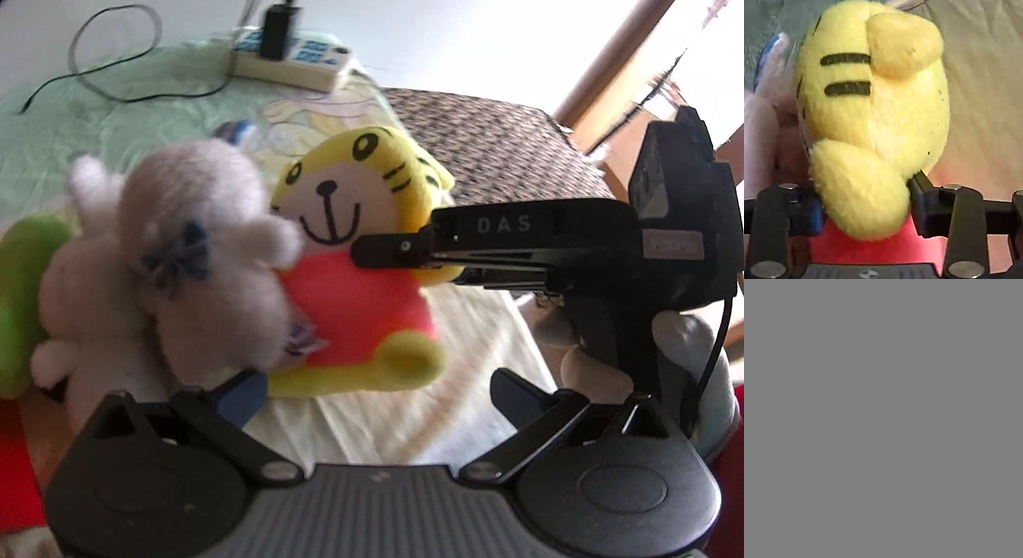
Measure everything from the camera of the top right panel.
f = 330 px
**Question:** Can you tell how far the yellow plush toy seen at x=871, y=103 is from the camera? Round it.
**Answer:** 4 in

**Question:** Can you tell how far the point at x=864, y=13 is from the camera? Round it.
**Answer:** 5 in

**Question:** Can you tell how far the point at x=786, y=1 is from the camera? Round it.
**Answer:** 17 in

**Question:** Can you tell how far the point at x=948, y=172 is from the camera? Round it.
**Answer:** 8 in

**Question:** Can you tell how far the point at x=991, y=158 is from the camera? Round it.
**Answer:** 8 in

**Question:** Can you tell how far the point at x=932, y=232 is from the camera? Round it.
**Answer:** 4 in

